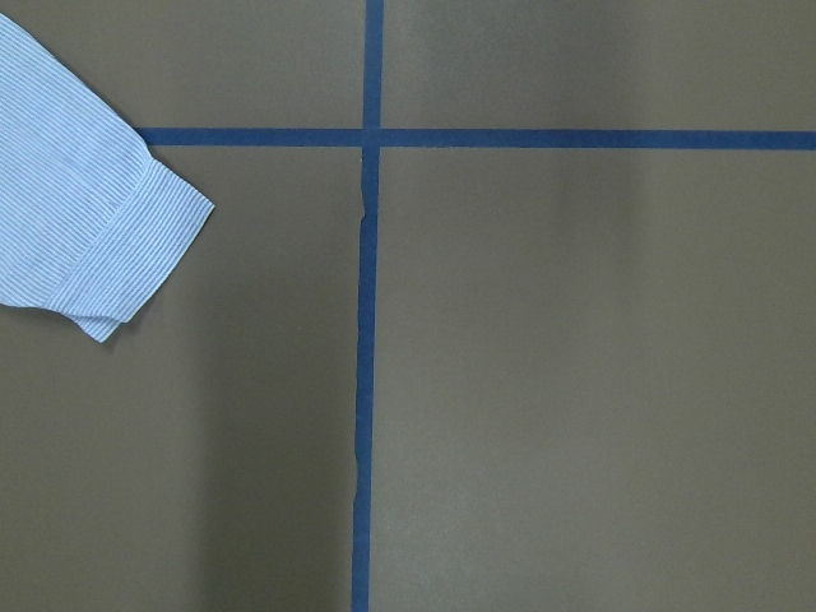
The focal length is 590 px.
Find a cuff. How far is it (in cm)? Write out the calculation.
Location: (151, 230)
Edge pixels: (80, 326), (185, 182)
Span in the image = sqrt((185 - 80)^2 + (326 - 182)^2) = 178 px
Actual span: about 10.4 cm
Distance from the camera = focal length * actual span / span in the image = 590 * 10.4 / 178 = 34.5 cm
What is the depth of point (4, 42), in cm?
34.2
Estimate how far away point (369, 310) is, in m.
0.33
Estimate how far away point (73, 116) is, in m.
0.34
